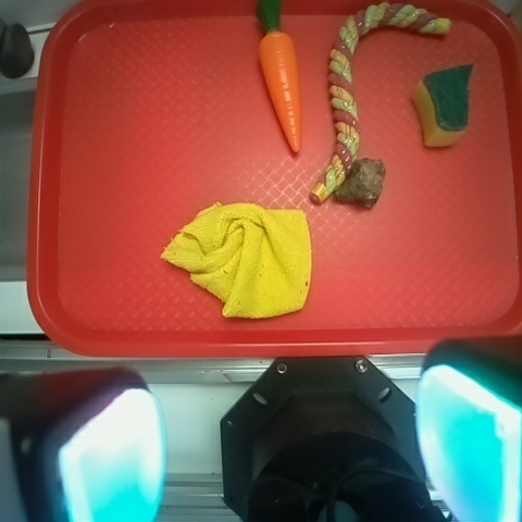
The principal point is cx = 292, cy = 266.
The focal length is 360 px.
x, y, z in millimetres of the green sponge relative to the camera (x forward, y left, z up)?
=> (263, -116, 122)
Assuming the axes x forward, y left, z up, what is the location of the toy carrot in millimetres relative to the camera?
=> (273, 10, 142)
